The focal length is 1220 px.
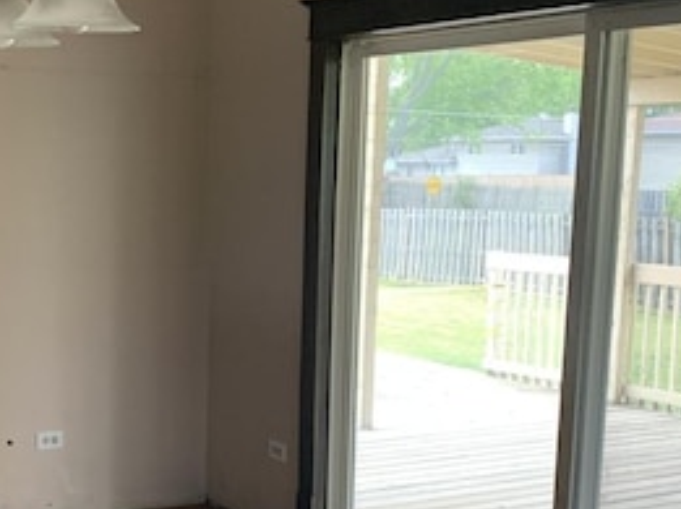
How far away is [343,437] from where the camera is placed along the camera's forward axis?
492 cm

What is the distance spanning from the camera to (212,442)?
5560 mm

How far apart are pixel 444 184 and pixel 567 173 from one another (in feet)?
2.11

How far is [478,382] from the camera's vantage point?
4711mm

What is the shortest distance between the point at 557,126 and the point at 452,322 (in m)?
0.90

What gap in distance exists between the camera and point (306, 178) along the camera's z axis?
16.1 ft

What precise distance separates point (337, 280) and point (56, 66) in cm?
147

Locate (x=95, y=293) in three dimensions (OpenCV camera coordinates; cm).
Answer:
(-106, 17, 522)

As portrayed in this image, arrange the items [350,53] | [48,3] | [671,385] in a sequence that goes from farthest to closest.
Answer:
[350,53] > [671,385] > [48,3]

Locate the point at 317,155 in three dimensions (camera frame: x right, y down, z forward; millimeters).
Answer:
(-98, -382, 4831)

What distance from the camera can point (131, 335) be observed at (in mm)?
5330

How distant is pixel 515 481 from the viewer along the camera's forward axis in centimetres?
490

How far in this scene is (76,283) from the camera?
5154 mm

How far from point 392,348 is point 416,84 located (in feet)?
3.40

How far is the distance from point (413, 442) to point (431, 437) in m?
0.12

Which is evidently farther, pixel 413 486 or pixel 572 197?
pixel 413 486

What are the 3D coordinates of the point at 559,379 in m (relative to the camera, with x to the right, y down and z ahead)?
(0.70, 0.41, 4.08)

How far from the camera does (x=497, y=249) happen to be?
14.6 ft

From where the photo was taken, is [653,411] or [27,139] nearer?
[653,411]

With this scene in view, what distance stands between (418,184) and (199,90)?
4.06 ft

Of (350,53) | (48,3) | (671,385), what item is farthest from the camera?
(350,53)

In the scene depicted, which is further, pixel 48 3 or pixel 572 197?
pixel 572 197

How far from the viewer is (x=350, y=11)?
466 cm
